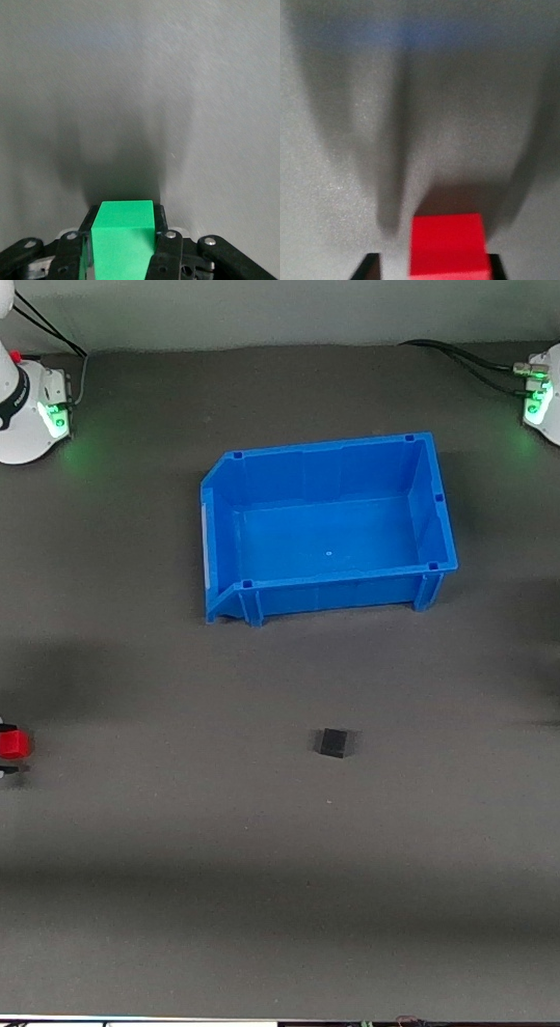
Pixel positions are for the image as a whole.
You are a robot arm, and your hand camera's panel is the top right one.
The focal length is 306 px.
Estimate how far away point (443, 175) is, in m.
0.141
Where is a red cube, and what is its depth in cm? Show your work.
Position in the image: (448, 263)
Opposite edges: (410, 266), (488, 262)
Span in the image = √((488 − 410)² + (266 − 262)²) = 78 px
Actual span ≈ 3.4 cm
Depth = focal length × actual span / span in the image = 306 × 3.4 / 78 = 13.3 cm
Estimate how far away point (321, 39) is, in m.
0.104
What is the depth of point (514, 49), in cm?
10.9
